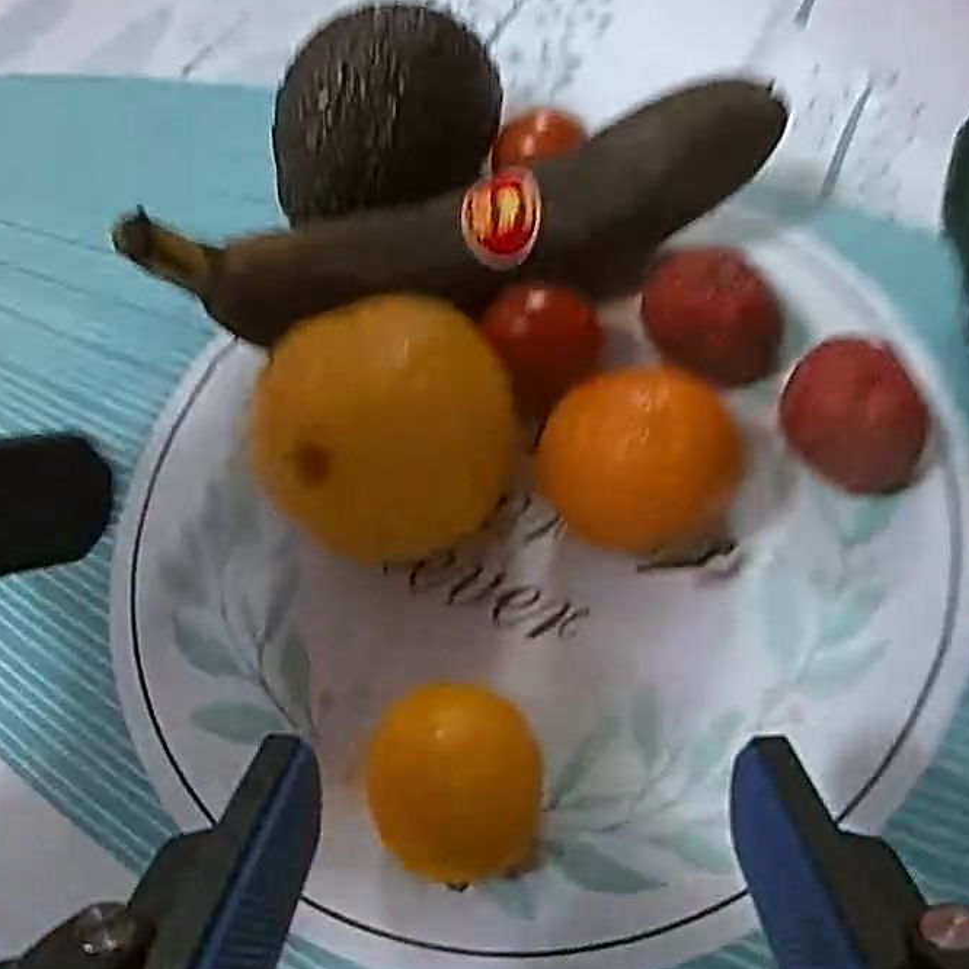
the small orange at 457,779 measured width = 3.2 centimeters
